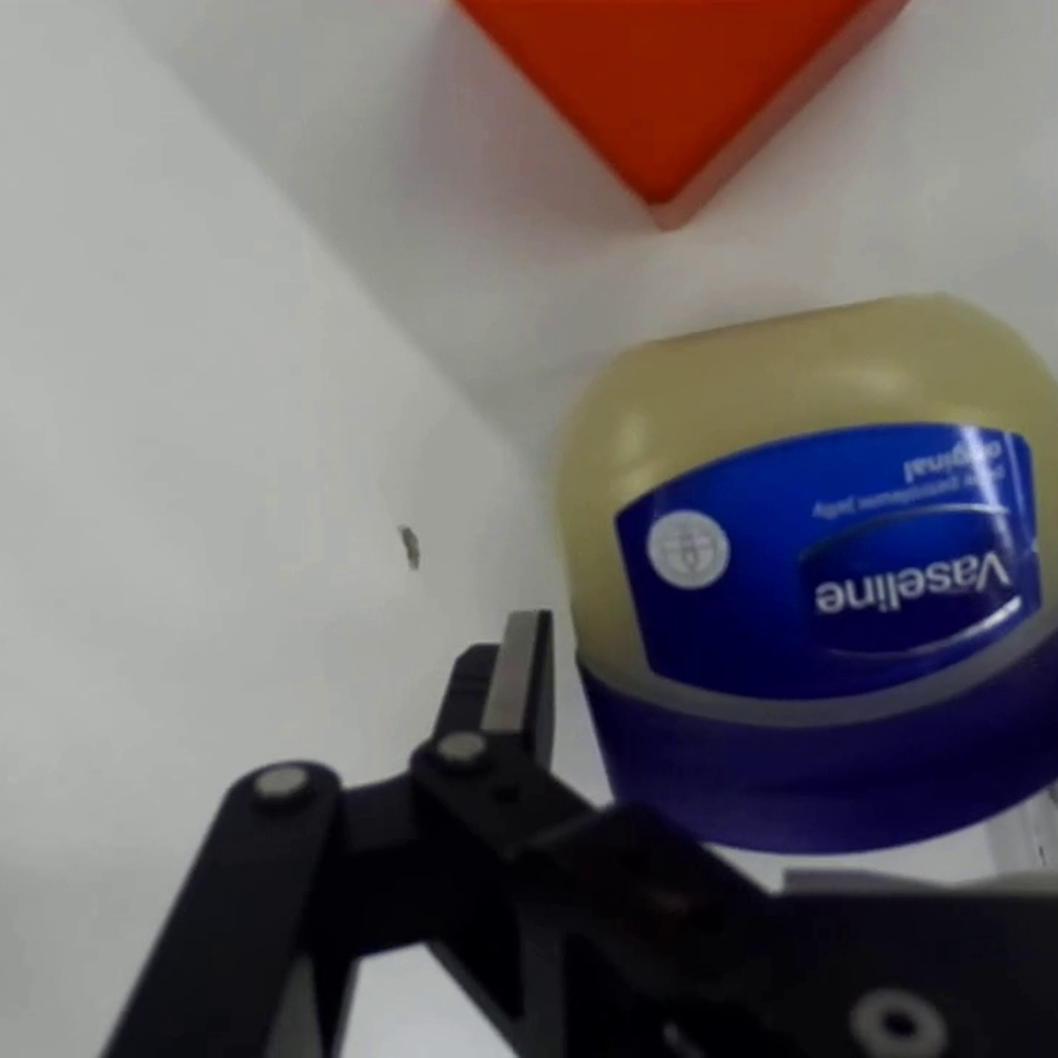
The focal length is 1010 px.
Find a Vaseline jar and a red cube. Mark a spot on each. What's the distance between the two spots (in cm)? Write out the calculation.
Vaseline jar: pixel (822, 382), depth ~ 12.6 cm
Red cube: pixel (676, 90), depth ~ 10.6 cm
Offset across the image ~ 3.4 cm
Depth offset = 12.6 - 10.6 = 2.0 cm
Total distance = sqrt(offset across the image**2 + depth offset**2) = sqrt(3.4**2 + 2.0**2) = 3.9 cm
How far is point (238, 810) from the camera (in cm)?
10.4
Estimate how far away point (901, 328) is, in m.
0.128
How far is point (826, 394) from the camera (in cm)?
12.5
